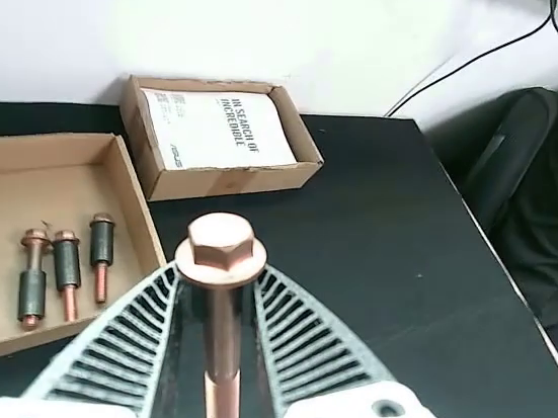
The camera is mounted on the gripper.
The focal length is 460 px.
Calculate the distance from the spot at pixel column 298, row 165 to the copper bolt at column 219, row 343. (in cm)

The distance is about 38.5 cm.

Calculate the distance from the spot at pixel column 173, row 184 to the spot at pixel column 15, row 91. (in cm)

The distance is about 16.9 cm.

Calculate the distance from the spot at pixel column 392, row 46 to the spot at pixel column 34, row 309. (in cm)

The distance is about 49.4 cm.

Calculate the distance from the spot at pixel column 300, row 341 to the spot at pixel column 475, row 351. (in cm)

The distance is about 54.6 cm.

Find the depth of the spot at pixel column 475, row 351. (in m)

Approximately 0.570 m.

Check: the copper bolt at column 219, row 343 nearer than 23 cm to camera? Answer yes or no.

Yes

